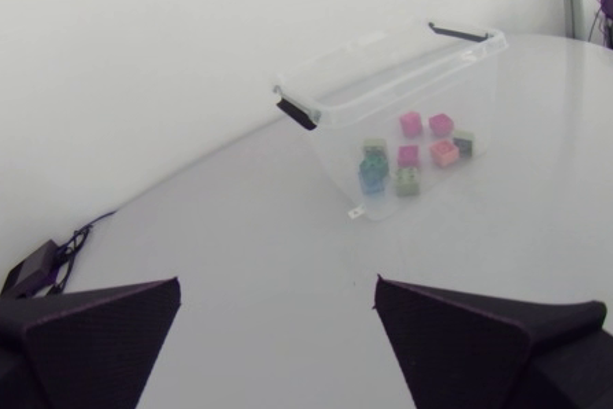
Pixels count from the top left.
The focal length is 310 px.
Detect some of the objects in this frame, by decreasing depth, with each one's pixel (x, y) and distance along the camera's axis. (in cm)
black power adapter: [37, 271], 57.1 cm
green cube: [406, 181], 35.5 cm
green cube: [464, 142], 35.0 cm
pink cube: [443, 153], 34.7 cm
blue block: [370, 184], 33.6 cm
pink cube: [407, 155], 32.5 cm
green cube: [377, 166], 32.0 cm
pink cube: [442, 125], 31.4 cm
green cube: [373, 146], 29.8 cm
pink cube: [410, 122], 29.4 cm
clear plastic bin: [388, 115], 27.8 cm

